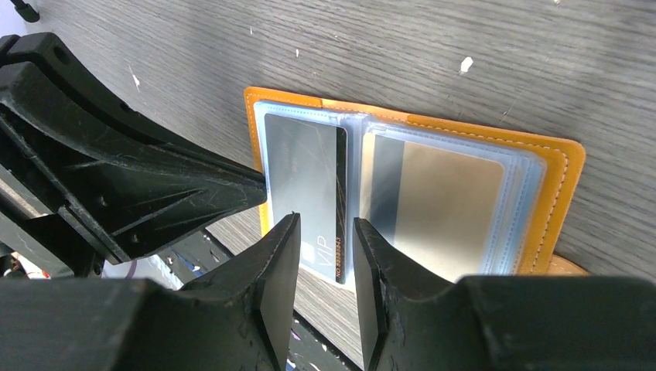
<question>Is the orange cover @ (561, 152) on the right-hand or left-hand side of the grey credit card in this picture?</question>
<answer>right</answer>
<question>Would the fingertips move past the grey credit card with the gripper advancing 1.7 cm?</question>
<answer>No.</answer>
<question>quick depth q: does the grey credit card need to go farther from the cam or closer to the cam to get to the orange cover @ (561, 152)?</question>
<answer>closer</answer>
